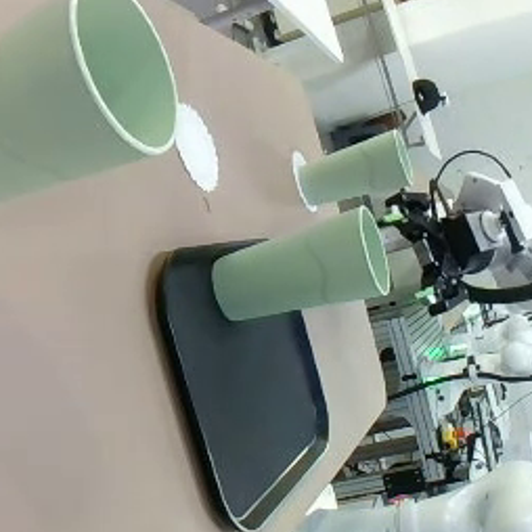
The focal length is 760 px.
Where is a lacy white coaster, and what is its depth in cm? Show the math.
Position in the image: (195, 145)
Opposite edges: (181, 103), (210, 191)
Span in the image = sqrt((210 - 181)^2 + (191 - 103)^2) = 93 px
Physical span ≈ 9.7 cm
Depth = focal length * physical span / span in the image = 760 * 9.7 / 93 = 79.3 cm
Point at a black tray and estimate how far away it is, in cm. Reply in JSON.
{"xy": [246, 375], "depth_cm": 75.3}
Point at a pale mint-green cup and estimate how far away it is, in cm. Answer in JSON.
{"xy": [70, 97], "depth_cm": 27.7}
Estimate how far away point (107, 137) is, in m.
0.29
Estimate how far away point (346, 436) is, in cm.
102.9
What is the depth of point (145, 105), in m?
0.35
